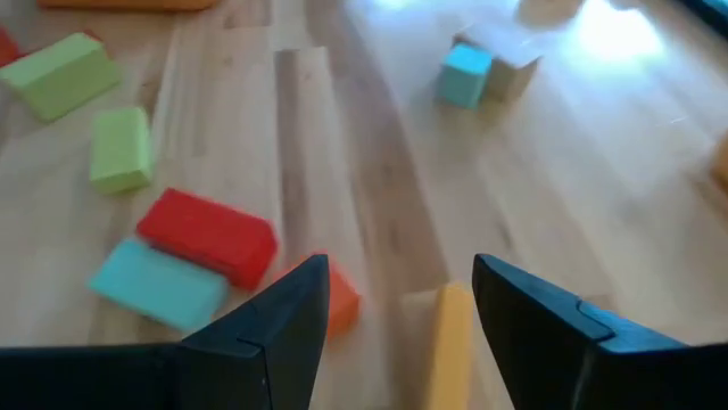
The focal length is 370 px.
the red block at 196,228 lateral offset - 9.7 centimetres to the left.
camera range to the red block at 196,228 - 18.2 centimetres.
